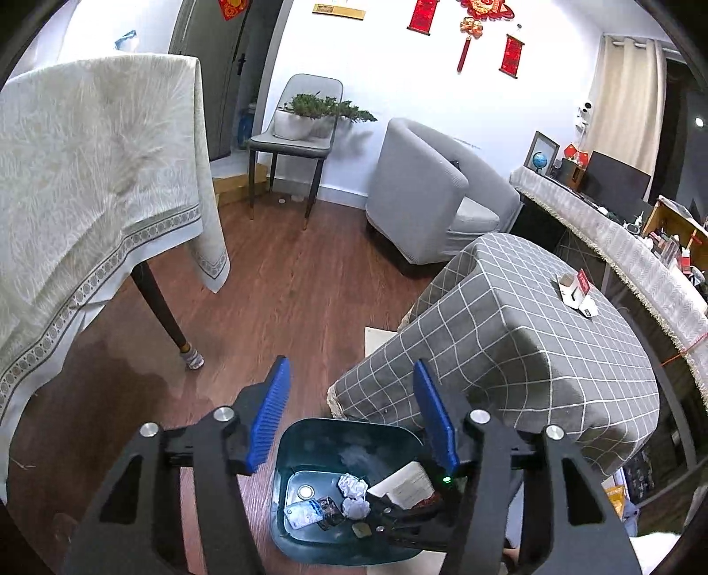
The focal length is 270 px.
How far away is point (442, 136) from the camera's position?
136.2 cm

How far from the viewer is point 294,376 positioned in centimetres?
73.1

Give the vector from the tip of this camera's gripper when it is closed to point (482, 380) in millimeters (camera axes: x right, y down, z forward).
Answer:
(169, 77, 178)

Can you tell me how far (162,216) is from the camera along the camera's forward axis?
0.982 feet

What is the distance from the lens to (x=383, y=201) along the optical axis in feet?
4.093

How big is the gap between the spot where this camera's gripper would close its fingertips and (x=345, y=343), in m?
0.752

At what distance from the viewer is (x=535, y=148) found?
4.564 ft

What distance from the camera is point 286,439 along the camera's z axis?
35.5 centimetres

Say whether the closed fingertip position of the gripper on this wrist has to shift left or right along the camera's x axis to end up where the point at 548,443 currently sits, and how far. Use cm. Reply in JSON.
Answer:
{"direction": "right", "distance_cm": 6.1}

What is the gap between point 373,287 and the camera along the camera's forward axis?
3.726ft

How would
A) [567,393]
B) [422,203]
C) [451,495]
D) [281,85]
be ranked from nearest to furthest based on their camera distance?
1. [451,495]
2. [567,393]
3. [422,203]
4. [281,85]

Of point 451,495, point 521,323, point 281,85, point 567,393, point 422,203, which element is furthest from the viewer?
point 281,85

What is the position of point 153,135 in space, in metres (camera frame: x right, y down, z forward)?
(-0.248, -0.198, 0.228)

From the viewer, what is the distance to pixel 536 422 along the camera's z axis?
0.216m

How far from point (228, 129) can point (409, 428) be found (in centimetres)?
278.7

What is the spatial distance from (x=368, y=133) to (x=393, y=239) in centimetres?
78.8

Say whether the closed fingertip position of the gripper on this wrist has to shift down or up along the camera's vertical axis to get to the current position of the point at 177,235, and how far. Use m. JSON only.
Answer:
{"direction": "up", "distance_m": 0.121}

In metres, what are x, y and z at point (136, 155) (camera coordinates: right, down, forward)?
(-0.258, -0.166, 0.217)

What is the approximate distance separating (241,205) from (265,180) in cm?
25.5

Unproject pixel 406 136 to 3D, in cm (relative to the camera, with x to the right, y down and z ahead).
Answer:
(24.2, -68.4, 103.4)

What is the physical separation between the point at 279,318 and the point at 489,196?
1.285 meters

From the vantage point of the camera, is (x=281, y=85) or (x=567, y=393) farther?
(x=281, y=85)

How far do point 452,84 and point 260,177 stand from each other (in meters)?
1.352

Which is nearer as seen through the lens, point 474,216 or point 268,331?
point 268,331

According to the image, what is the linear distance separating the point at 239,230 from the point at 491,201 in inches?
53.65

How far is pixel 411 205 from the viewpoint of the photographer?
1.108 metres
